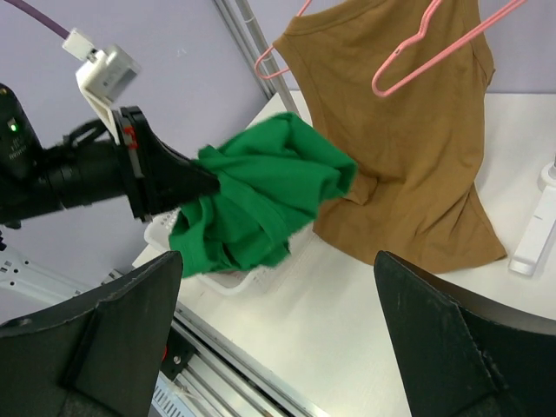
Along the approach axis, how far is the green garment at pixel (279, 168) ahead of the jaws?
0.193m.

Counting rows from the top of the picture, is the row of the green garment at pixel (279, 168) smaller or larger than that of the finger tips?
Smaller.

